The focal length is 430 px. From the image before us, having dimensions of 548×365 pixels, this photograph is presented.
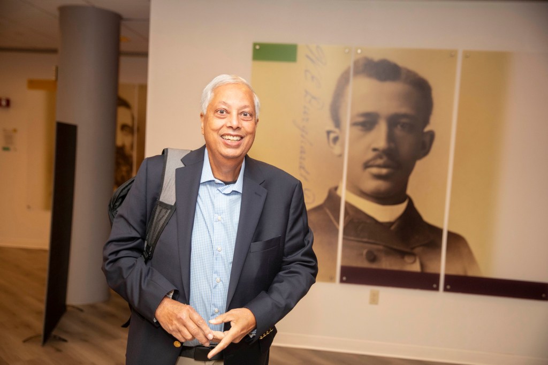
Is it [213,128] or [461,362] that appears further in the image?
[461,362]

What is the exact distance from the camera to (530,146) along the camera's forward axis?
11.2ft

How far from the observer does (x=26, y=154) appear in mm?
6496

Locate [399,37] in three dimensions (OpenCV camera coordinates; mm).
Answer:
(1025, -1186, 3475)

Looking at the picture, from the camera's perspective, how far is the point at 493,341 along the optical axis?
355 cm

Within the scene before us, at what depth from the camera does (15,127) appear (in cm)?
652

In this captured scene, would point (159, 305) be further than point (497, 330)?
No

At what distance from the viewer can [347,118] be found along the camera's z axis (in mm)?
3533

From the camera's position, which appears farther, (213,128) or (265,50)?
(265,50)

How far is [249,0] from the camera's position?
11.6ft

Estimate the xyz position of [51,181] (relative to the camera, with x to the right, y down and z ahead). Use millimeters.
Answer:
(-3321, -12, 6340)

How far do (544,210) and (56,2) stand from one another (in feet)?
15.7

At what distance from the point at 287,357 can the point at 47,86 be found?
213 inches

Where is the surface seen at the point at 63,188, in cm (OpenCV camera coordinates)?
(-180, 5, 364)

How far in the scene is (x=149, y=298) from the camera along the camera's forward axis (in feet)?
4.35

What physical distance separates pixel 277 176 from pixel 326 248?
2.17 m

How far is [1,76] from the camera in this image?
21.4ft

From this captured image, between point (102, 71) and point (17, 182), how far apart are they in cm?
331

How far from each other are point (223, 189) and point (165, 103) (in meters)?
2.37

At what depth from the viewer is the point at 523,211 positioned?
136 inches

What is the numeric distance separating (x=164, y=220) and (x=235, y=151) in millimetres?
336
